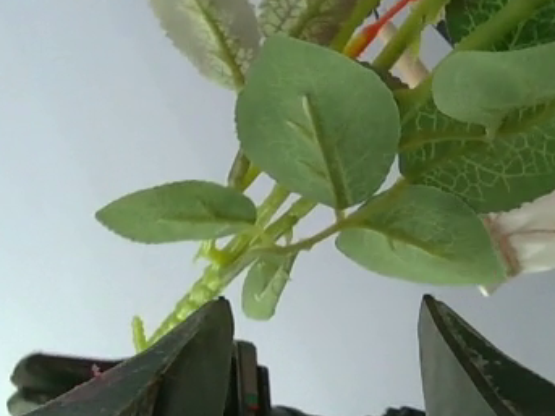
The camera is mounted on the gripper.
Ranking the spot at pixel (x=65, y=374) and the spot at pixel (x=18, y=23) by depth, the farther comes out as the spot at pixel (x=18, y=23).
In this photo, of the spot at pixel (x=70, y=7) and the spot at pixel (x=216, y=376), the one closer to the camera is the spot at pixel (x=216, y=376).
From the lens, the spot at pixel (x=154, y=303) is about 79.9 cm away.
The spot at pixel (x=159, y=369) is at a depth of 9.7 cm.
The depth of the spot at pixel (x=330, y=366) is 76.5 cm.
